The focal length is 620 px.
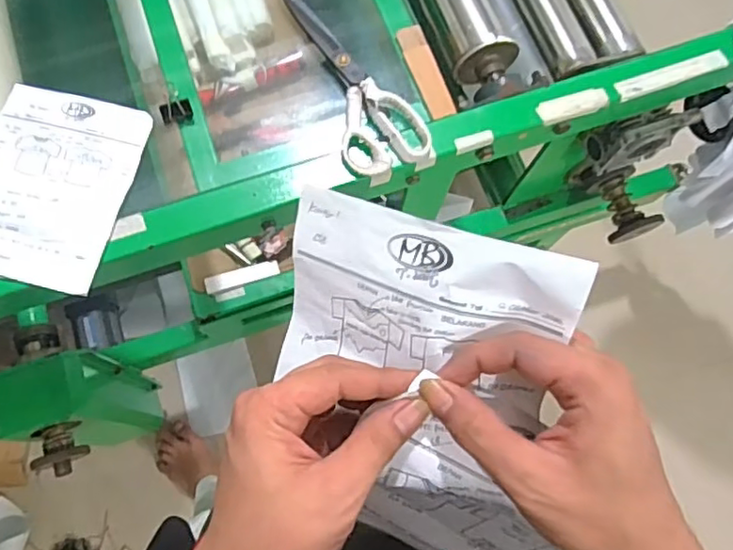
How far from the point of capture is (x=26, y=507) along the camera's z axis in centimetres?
126.0

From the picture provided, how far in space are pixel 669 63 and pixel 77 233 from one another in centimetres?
62.9

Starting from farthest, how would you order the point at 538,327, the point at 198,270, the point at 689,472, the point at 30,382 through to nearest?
the point at 689,472, the point at 198,270, the point at 30,382, the point at 538,327

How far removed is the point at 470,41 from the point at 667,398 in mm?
1048

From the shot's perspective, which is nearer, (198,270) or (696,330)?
(198,270)

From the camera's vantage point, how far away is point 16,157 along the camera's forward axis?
0.61 m

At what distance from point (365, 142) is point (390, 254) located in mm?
335

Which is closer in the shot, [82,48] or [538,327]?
[538,327]

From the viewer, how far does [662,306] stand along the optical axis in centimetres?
142.1

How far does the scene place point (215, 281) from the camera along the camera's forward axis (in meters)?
0.94

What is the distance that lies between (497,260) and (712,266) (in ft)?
5.89

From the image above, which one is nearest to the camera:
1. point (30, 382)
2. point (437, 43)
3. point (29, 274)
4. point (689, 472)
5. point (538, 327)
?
point (538, 327)

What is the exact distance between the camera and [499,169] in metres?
1.14

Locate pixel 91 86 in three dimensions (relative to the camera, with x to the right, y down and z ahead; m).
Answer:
(-0.696, -0.477, 1.510)

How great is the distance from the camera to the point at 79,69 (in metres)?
1.48

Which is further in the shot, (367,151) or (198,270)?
(198,270)

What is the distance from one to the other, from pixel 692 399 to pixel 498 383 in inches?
48.90

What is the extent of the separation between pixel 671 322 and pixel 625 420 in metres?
1.26

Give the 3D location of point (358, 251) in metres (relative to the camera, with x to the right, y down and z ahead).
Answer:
(-0.005, -0.013, 0.336)

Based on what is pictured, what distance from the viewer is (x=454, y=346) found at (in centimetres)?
32.0

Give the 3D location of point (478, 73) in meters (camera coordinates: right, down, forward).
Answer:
(0.119, -0.219, 0.686)

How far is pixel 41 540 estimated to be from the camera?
1237mm

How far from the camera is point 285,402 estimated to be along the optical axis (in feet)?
0.96
